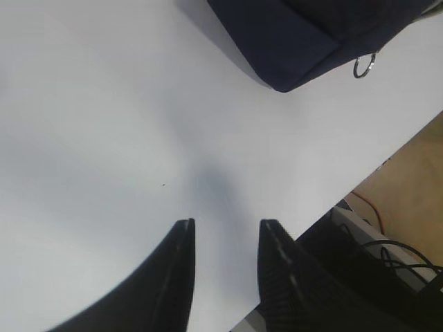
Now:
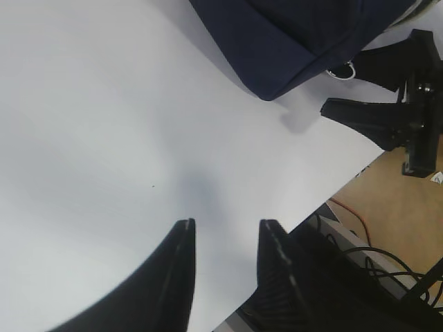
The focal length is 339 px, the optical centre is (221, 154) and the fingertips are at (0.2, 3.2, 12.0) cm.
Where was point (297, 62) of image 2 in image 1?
[318, 51]
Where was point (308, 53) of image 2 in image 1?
[331, 41]
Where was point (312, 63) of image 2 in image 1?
[335, 53]
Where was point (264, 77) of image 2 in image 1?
[280, 70]
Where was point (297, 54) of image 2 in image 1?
[320, 45]
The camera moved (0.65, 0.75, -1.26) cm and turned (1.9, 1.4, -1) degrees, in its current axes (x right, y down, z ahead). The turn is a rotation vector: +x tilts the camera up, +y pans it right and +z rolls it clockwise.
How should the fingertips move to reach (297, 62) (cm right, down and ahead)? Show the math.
Match in image 1: (318, 51)
Lens distortion: small, but the point shifts too little to triangulate reliably
Depth by eye ≈ 27.9 cm
Right of the camera = (x - centre x) · depth / focal length = (297 - 221) · 27.9 / 339 = 6.3 cm
Down from the camera = (y - centre y) · depth / focal length = (62 - 154) · 27.9 / 339 = -7.6 cm
Offset = (right, down, depth) - fingertips = (6.3, -7.6, 27.9) - (0.2, 3.2, 12.0) = (6.1, -10.8, 15.9) cm
Between the fingers? no
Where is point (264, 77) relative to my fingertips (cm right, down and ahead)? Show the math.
Match in image 1: (280, 70)
Lens distortion: small
With the camera's turn undone = (280, 70) rotated by (-1.9, -1.4, 1) degrees = (272, 83)
Parallax in x = 272 - 264 = 8 px, too small to triangulate
Depth by eye ≈ 33.0 cm
Right of the camera = (x - centre x) · depth / focal length = (264 - 221) · 33.0 / 339 = 4.2 cm
Down from the camera = (y - centre y) · depth / focal length = (77 - 154) · 33.0 / 339 = -7.5 cm
Offset = (right, down, depth) - fingertips = (4.2, -7.5, 33.0) - (0.2, 3.2, 12.0) = (4.0, -10.7, 21.0) cm
Between the fingers? no
